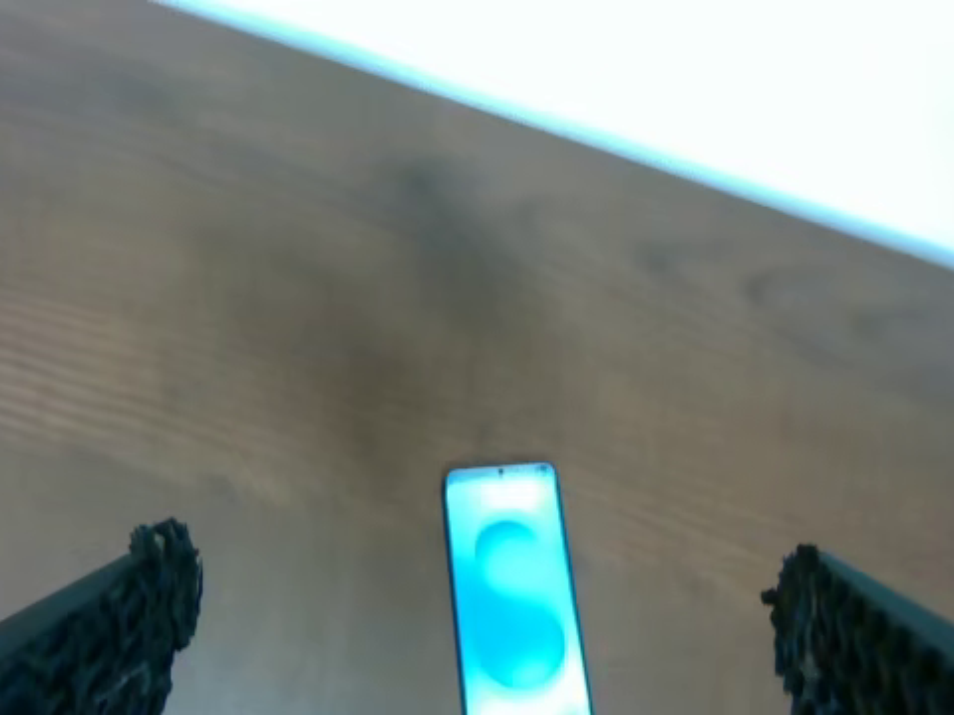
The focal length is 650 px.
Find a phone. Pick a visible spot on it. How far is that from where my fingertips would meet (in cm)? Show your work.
Where the fingertips would meet: pixel (479, 586), depth ≈ 9.5 cm
Phone: pixel (517, 636), depth ≈ 37.3 cm
Ahead = object depth − fingertip depth = 37.3 − 9.5 = 27.8 cm
Right of the fingertips ≈ 1.9 cm
Down from the fingertips ≈ 12.8 cm
Distance = √(ahead² + right² + down²) = √(27.8² + 1.9² + 12.8²) = 30.7 cm
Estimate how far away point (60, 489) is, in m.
0.352
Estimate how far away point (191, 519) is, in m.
0.363
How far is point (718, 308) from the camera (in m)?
0.511
